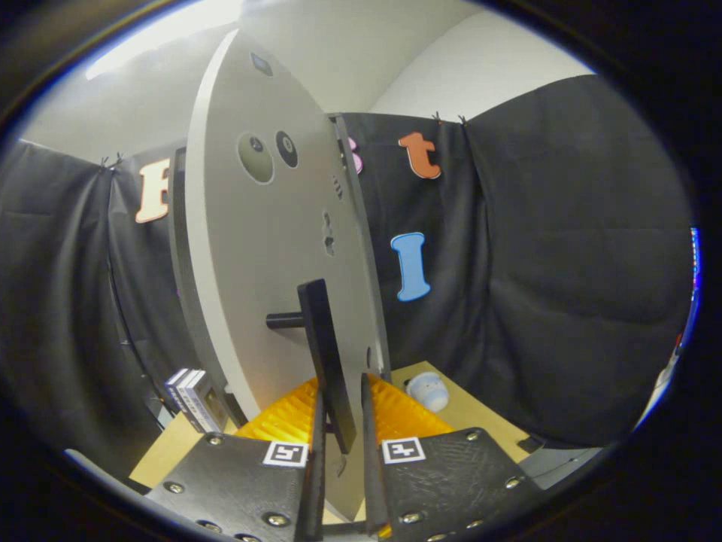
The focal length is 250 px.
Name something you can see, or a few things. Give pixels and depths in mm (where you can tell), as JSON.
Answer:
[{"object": "pale door", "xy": [268, 249]}, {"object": "table", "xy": [467, 411], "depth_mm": 597}]

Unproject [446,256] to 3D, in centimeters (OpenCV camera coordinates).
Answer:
(38.5, -7.8, 106.5)

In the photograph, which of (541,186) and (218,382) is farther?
(541,186)

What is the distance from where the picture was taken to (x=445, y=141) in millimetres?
1031

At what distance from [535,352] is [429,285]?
663mm

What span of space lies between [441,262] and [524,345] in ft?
2.086

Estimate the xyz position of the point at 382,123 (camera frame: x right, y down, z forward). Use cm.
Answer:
(11.1, -78.0, 94.0)

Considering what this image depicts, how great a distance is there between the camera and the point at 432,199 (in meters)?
1.026

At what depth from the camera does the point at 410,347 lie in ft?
3.474

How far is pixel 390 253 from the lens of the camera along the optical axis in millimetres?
989

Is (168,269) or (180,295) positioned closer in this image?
(180,295)

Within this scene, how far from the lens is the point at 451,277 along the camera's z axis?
107.2 centimetres

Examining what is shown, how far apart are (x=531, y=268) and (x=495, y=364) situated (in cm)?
63.5

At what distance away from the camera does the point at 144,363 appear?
26.69 inches

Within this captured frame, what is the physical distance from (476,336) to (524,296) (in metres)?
0.358

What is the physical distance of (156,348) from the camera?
715 mm

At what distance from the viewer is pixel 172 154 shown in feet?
1.188

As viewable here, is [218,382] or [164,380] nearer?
[218,382]
